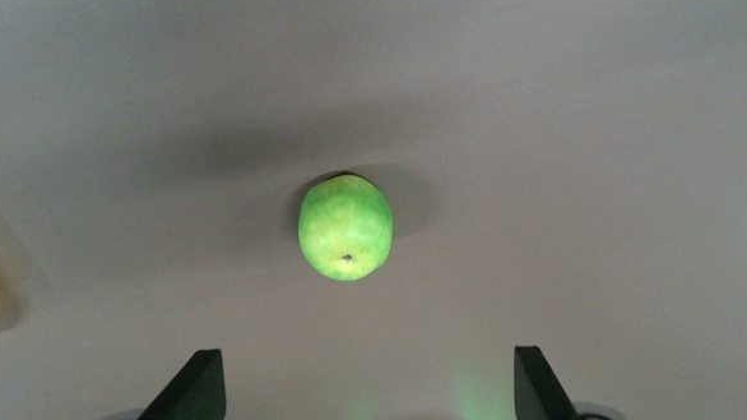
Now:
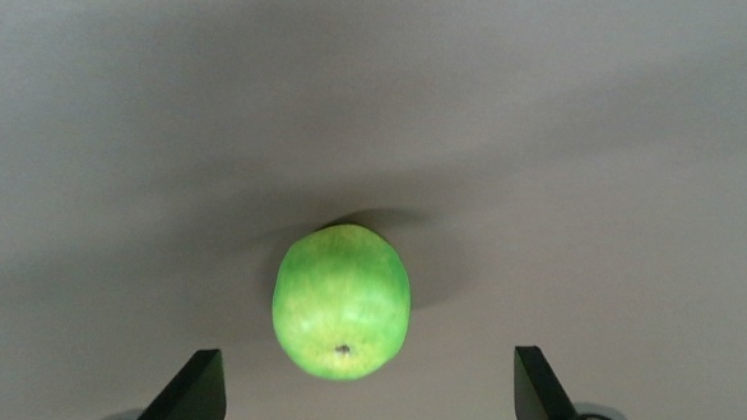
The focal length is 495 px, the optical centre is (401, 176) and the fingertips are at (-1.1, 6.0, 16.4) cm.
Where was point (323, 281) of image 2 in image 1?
[333, 211]
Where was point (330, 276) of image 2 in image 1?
[338, 208]
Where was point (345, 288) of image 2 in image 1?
[348, 215]
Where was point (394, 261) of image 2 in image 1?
[381, 199]
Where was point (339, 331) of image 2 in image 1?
[345, 243]
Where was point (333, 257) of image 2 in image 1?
[339, 196]
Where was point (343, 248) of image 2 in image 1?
[346, 190]
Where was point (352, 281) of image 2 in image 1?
[353, 211]
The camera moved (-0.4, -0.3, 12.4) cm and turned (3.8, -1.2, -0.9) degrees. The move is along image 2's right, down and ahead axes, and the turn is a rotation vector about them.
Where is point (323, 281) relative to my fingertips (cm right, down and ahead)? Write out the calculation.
Same point in image 1: (333, 211)
Lens distortion: small
With the camera's turn undone = (333, 211) rotated by (-3.8, 1.2, 0.9) degrees = (342, 243)
Parallax in y = 243 − 281 = -38 px
Pixels from centre = 243 − 176 = 67 px
Depth = (focal length × move down − pixels from centre × move ahead) / parallax = (495 × (-0.3) − 67 × 12.4) / (-38) = (-148.5 − 830.8) / (-38) = -979.3 / (-38) = 25.8 cm
Right of the camera = (x − centre x) × depth / focal length = (323 − 401) × 25.8 / 495 = -4.1 cm
Down from the camera = (y − centre y) × depth / focal length = (281 − 176) × 25.8 / 495 = 5.5 cm
From the fingertips = (right, down, depth) − fingertips = (-4.1, 5.5, 25.8) − (-1.1, 6.0, 16.4) = (-3.0, -0.5, 9.4) cm
Between the fingers? no
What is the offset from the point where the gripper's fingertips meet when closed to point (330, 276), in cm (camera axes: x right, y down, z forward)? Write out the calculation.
Same point in image 1: (338, 208)
Lens distortion: small
With the camera's turn undone = (338, 208) rotated by (-3.8, 1.2, 0.9) degrees = (347, 240)
Parallax in y = 240 − 276 = -36 px
Pixels from centre = 240 − 176 = 64 px
Depth = (focal length × move down − pixels from centre × move ahead) / parallax = (495 × (-0.3) − 64 × 12.4) / (-36) = (-148.5 − 793.6) / (-36) = -942.1 / (-36) = 26.2 cm
Right of the camera = (x − centre x) × depth / focal length = (330 − 401) × 26.2 / 495 = -3.8 cm
Down from the camera = (y − centre y) × depth / focal length = (276 − 176) × 26.2 / 495 = 5.3 cm
From the fingertips = (right, down, depth) − fingertips = (-3.8, 5.3, 26.2) − (-1.1, 6.0, 16.4) = (-2.7, -0.7, 9.8) cm
Between the fingers? no
